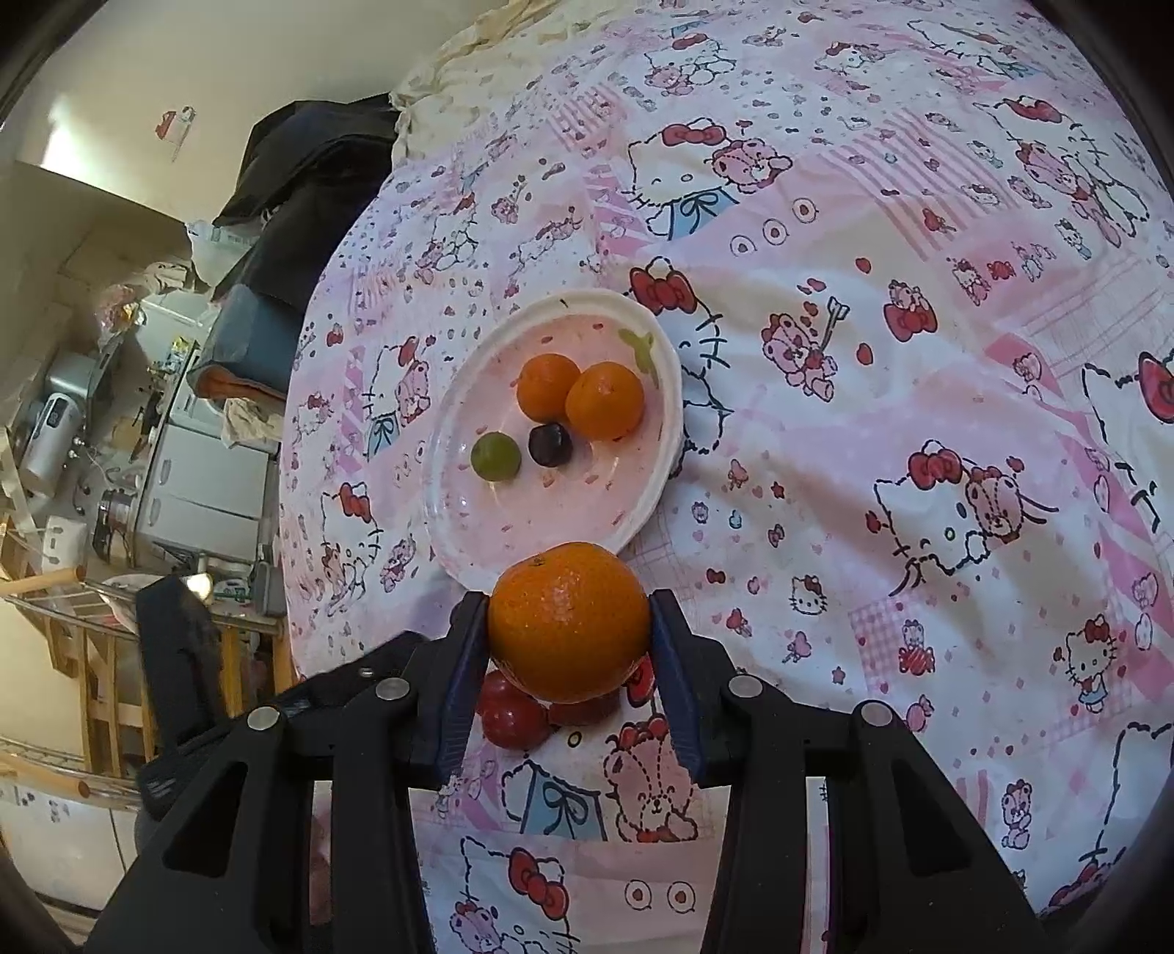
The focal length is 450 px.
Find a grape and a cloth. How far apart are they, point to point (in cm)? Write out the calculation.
Grape: pixel (495, 459), depth ≈ 28.4 cm
Cloth: pixel (919, 501), depth ≈ 13.1 cm
Difference in the image plane ≈ 17.7 cm
Depth difference = 28.4 - 13.1 = 15.3 cm
Straight-line distance = sqrt(difference in the image plane^2 + depth difference^2) = sqrt(17.7^2 + 15.3^2) = 23.4 cm
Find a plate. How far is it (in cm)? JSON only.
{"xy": [601, 498], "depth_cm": 25.2}
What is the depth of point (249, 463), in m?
2.25
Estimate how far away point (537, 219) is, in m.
0.35
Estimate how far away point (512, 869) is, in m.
0.18
